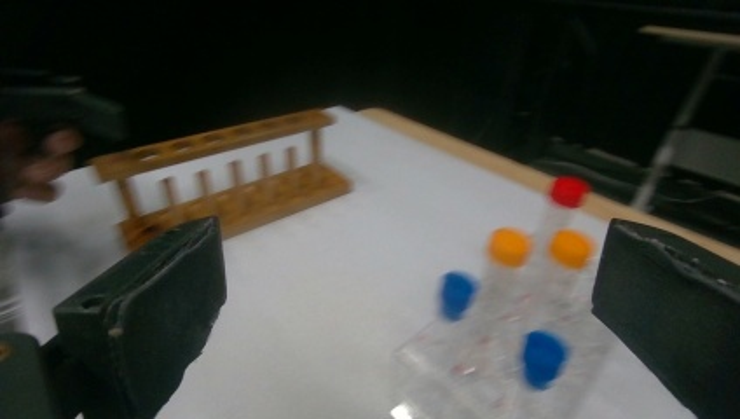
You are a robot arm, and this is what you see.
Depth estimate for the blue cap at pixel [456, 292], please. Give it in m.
Close to 0.169 m.
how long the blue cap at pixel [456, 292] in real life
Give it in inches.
0.9 in end to end.
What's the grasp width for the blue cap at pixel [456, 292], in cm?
1.4 cm, roughly.
